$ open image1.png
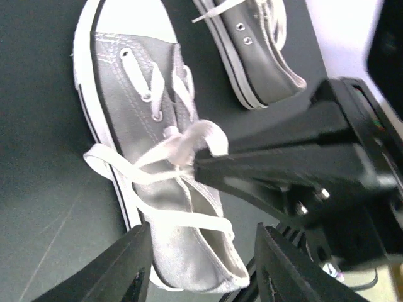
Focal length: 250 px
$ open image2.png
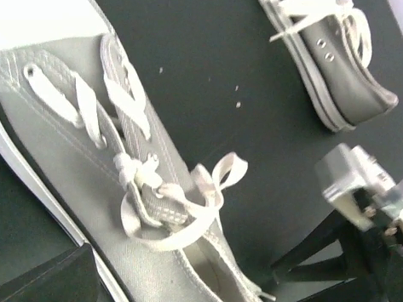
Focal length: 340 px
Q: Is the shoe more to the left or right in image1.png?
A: Left.
